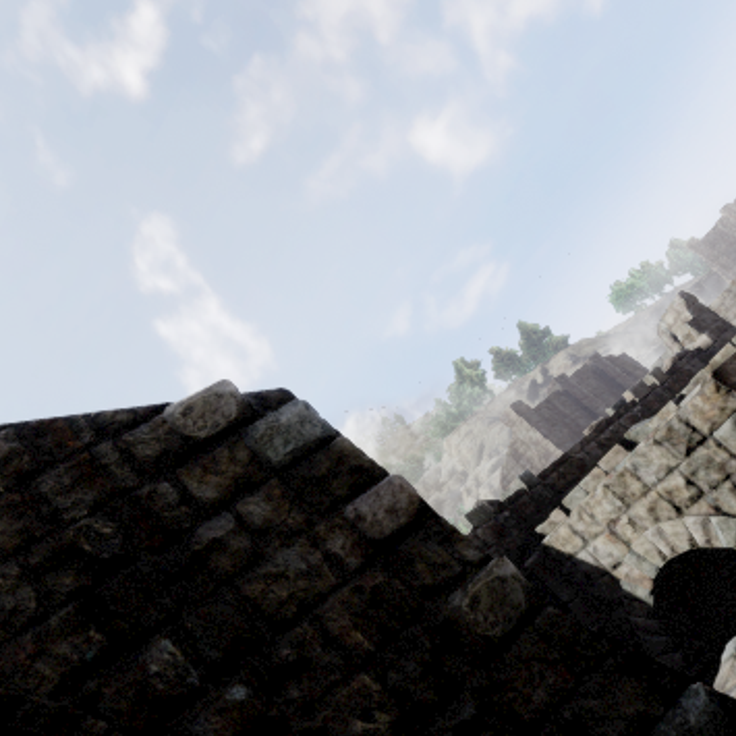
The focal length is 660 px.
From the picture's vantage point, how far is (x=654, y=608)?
34.2 feet

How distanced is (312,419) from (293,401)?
0.77ft

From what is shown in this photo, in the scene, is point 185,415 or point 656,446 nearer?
point 185,415

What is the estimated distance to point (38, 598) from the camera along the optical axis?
376cm

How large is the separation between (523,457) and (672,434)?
36656 mm

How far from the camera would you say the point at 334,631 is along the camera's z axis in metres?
4.11

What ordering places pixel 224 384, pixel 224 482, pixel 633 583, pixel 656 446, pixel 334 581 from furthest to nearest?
1. pixel 633 583
2. pixel 656 446
3. pixel 224 384
4. pixel 224 482
5. pixel 334 581

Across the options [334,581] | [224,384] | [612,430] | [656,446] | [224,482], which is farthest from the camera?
[612,430]

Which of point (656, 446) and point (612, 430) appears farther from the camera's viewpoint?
point (612, 430)

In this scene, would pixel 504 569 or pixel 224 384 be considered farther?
pixel 224 384

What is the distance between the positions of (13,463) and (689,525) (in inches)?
338

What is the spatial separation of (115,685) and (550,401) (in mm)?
44590

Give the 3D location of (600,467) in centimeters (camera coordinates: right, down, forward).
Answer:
(338, 154, 1028)

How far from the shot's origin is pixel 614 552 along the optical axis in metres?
10.7

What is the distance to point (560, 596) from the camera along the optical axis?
11630 millimetres

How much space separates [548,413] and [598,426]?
30993 mm

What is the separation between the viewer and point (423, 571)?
15.0 feet

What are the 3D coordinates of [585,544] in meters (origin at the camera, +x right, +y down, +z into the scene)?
(3.46, 2.91, 11.02)

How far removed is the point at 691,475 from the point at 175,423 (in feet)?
23.6

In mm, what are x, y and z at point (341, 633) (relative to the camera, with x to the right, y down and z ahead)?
(-176, 1717, 4112)

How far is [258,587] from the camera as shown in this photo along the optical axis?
4174 mm

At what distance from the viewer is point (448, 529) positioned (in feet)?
15.9

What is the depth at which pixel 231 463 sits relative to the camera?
4.76 metres
